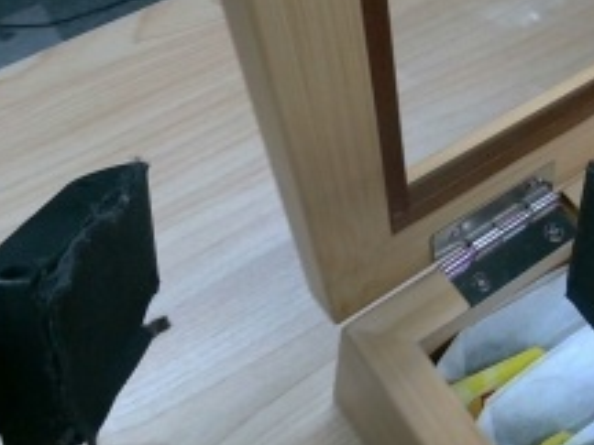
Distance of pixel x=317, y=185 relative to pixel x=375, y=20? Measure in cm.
Close to 3.0 cm.
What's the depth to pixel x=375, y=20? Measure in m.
The depth is 0.093 m.
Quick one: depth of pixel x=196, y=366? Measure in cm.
It's 20.4 cm away.
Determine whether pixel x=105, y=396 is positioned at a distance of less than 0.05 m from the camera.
Nope.
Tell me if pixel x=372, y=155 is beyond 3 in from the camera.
Yep.
